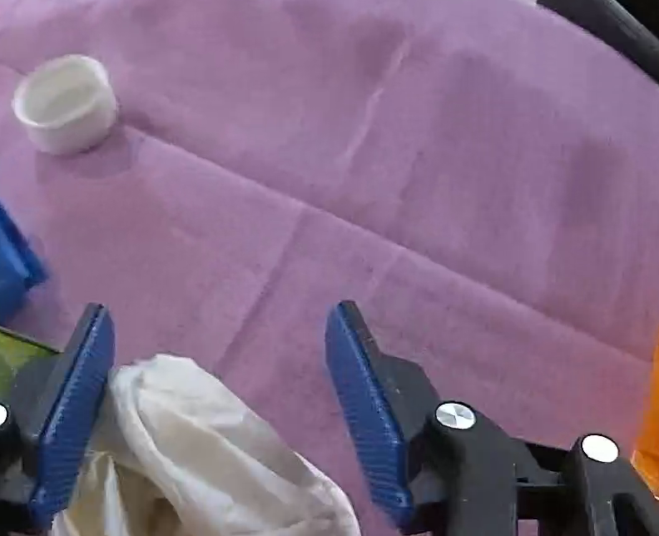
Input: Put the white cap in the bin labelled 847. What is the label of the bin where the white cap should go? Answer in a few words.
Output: 847
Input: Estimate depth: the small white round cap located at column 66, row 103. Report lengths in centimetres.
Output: 19 cm
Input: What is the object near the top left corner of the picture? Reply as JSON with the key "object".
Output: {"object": "small white cap"}
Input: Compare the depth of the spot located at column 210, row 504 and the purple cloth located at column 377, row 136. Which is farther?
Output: The purple cloth
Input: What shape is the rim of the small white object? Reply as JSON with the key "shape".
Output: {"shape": "round"}
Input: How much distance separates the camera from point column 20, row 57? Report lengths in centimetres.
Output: 21 cm
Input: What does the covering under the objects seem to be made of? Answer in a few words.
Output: Woven fabric
